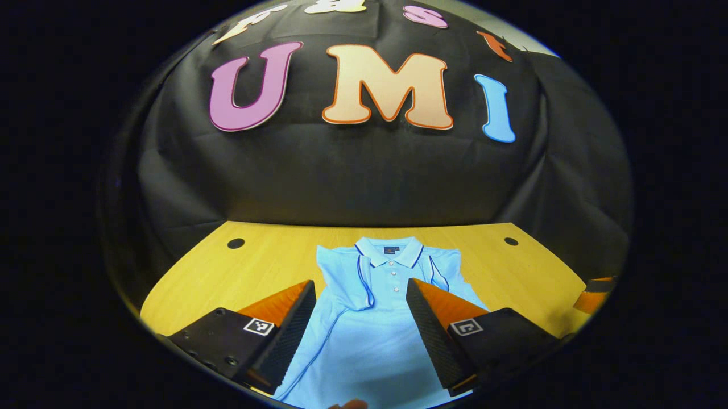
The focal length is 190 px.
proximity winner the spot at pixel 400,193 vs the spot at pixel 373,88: The spot at pixel 373,88.
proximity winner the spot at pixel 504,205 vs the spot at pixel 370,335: The spot at pixel 370,335.
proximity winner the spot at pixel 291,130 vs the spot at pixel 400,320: The spot at pixel 400,320.
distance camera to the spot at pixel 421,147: 42.3 cm.
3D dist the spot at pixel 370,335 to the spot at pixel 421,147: 46.1 cm.
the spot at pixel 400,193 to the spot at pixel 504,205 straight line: 41.7 cm.
